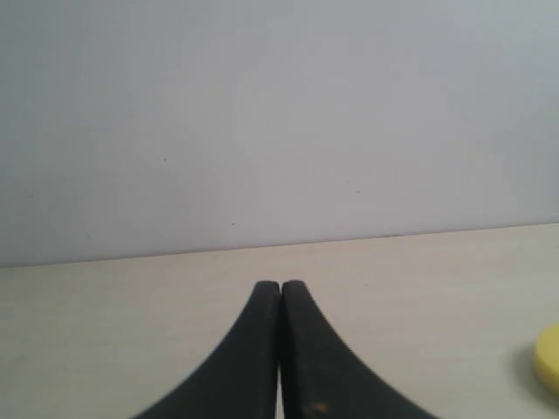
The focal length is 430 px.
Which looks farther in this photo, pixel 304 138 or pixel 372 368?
pixel 304 138

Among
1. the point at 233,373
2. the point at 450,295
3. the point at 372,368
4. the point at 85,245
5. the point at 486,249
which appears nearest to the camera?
the point at 233,373

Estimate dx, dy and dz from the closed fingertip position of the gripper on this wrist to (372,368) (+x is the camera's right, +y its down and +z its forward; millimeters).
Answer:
(95, 145, 315)

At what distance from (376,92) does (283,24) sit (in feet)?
0.54

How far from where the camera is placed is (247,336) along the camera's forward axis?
0.283 feet

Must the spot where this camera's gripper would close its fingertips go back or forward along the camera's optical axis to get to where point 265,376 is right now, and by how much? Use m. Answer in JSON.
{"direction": "back", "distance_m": 0.047}

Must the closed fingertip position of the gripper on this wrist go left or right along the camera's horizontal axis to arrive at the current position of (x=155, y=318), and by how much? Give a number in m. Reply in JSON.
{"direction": "left", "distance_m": 0.159}

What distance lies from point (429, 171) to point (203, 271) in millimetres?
387

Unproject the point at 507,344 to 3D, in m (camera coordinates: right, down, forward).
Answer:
(0.237, 0.157, 0.451)

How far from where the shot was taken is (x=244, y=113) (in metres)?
0.66

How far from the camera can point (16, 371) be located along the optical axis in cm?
48.9

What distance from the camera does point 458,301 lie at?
528 mm

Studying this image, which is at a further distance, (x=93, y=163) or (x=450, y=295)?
(x=93, y=163)

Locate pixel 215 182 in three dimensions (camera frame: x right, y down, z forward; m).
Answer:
(-0.102, -0.016, 0.700)

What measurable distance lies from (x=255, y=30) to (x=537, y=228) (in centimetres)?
53.8

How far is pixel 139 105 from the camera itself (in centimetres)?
65.7

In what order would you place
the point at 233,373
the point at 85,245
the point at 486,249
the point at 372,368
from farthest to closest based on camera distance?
the point at 85,245
the point at 486,249
the point at 372,368
the point at 233,373

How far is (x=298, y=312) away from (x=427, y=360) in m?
0.40

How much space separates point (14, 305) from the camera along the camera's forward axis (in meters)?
0.64

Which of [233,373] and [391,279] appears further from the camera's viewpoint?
[391,279]

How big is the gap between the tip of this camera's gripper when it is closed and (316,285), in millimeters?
486

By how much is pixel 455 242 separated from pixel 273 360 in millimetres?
657

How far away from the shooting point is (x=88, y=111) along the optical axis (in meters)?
0.67

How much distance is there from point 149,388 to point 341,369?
1.402ft

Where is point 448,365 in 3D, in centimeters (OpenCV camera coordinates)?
(16.9, 17.1, 43.0)

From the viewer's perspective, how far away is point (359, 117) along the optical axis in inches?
25.57

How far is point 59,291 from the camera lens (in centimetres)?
66.2
